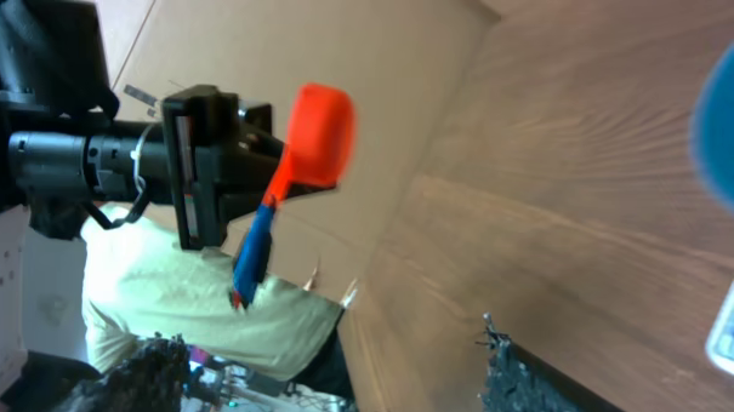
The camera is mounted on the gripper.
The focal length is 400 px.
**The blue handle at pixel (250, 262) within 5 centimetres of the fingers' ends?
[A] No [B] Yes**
A

